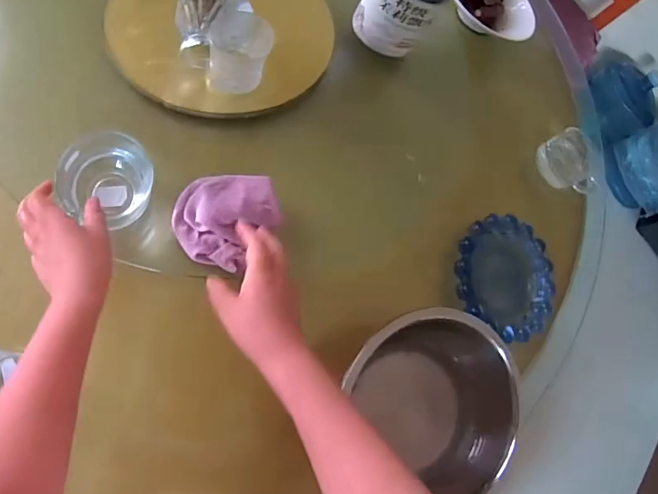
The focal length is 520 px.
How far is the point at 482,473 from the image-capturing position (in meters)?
0.578

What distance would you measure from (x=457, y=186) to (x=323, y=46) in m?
0.280

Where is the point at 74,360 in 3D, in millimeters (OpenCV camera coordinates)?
(-199, 87, 362)

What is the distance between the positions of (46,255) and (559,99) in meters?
0.891

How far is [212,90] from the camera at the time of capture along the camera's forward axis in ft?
2.199

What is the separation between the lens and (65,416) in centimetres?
33.8

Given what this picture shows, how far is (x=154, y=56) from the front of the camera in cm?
63.1

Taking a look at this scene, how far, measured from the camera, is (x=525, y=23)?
80.8 cm

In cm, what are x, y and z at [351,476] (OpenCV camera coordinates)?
(2.4, 17.7, 37.9)

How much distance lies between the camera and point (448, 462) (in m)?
0.576

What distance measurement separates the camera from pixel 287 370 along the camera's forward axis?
427 millimetres

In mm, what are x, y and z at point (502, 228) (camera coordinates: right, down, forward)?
(250, -32, 709)

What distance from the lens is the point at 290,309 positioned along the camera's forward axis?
0.484 m

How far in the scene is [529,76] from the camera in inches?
34.59
